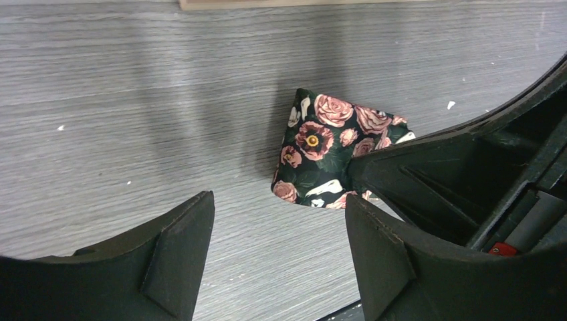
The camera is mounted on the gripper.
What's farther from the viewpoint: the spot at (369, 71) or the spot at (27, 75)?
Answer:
The spot at (369, 71), by depth.
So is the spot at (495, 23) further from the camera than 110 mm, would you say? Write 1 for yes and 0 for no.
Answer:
1
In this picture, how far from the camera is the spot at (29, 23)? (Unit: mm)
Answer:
Estimated at 137 mm.
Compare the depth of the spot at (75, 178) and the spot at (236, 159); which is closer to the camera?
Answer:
The spot at (75, 178) is closer to the camera.
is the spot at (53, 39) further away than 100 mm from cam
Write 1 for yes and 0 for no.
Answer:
1
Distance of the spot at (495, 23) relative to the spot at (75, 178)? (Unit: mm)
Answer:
376 mm or so.
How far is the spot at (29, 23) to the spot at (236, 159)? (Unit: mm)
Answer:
It comes to 128 mm.
